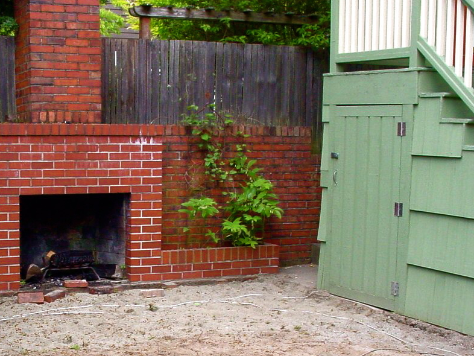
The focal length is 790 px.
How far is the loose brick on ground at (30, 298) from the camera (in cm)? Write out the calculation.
Edge pixels: (17, 297), (44, 297)
True size ≈ 24.8 cm
Apparent size = 44 - 17 = 27 px
Distance = focal length × true size / apparent size = 790 × 24.8 / 27 = 725.6 cm
